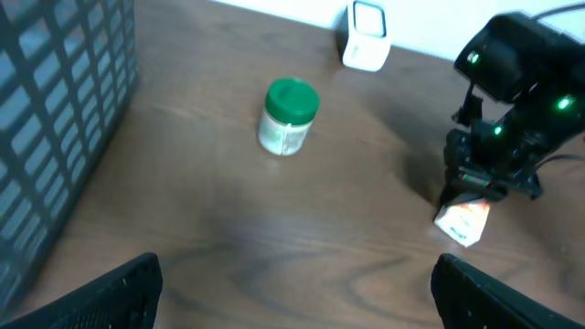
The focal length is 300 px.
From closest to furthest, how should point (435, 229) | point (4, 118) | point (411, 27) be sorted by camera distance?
1. point (4, 118)
2. point (435, 229)
3. point (411, 27)

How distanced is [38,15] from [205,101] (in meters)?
0.263

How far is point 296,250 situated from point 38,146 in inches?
9.83

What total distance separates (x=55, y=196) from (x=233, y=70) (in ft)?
1.075

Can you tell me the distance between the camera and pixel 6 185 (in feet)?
0.576

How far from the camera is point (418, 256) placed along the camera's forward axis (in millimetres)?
378

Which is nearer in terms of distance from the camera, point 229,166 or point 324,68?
point 229,166

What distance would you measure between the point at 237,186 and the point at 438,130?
1.311 feet

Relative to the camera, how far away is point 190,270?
0.295m

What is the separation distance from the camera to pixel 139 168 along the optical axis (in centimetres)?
34.4

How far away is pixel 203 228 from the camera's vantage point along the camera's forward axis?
0.324 meters

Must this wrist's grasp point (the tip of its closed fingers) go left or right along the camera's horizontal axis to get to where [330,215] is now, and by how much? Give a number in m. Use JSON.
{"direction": "right", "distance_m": 0.047}

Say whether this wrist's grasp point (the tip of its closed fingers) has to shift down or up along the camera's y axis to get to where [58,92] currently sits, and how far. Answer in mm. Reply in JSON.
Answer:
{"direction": "up", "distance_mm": 85}

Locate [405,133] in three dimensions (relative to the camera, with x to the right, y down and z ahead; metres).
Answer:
(0.195, -0.055, 0.520)

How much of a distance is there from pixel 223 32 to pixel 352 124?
11.70 inches

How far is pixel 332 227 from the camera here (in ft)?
1.211

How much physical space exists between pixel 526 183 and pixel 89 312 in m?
0.396

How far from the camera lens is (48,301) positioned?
0.249 metres

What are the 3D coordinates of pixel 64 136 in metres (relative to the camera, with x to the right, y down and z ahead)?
(-0.181, -0.022, 0.231)

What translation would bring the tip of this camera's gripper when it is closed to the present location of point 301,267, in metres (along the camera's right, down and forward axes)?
(0.008, 0.080, 0.233)

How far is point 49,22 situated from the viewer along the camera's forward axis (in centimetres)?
18.2

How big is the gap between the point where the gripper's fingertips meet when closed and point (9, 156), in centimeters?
18.7

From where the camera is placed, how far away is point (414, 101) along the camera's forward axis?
0.589 meters

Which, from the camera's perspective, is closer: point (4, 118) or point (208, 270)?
point (4, 118)

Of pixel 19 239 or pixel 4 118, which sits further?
pixel 19 239

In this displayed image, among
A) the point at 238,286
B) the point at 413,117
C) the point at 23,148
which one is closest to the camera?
the point at 23,148

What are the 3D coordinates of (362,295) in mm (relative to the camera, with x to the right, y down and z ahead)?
(75, 145, 328)
